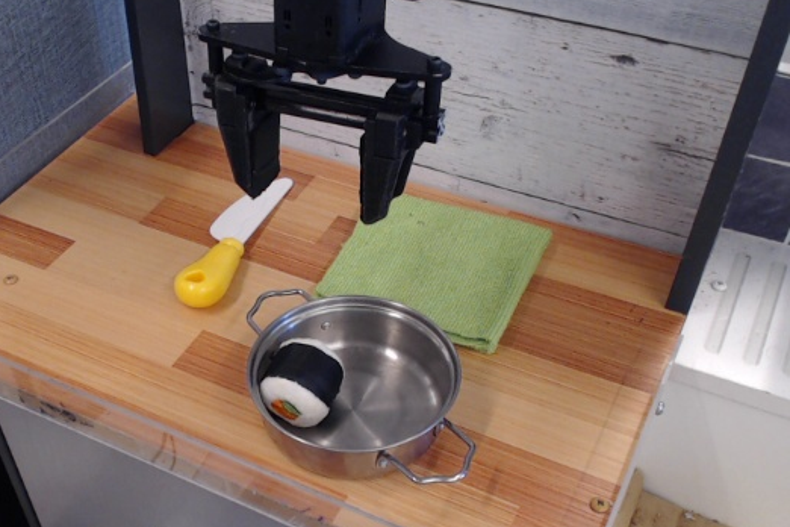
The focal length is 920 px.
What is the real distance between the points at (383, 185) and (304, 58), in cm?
5.7
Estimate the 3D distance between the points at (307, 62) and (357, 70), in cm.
1.9
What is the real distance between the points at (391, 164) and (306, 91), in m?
0.046
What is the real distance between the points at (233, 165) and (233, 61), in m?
0.042
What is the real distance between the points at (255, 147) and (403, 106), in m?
0.070
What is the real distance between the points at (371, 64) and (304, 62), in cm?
2.5
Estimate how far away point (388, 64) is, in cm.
33.9
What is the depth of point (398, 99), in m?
0.343
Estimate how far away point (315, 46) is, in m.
0.338
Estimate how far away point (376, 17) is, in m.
0.357
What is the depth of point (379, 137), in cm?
34.7
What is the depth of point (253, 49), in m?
0.352
